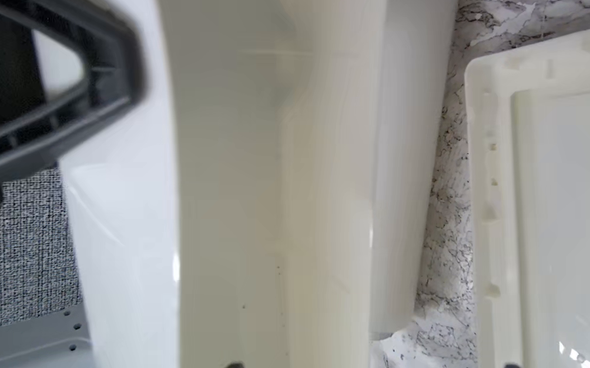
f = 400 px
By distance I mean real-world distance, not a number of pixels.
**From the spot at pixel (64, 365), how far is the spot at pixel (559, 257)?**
0.434 m

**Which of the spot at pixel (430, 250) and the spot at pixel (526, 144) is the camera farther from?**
The spot at pixel (430, 250)

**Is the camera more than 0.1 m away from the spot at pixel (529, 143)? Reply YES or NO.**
YES

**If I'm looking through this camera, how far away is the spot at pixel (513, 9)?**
0.236 m

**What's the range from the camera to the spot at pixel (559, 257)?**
0.217 m

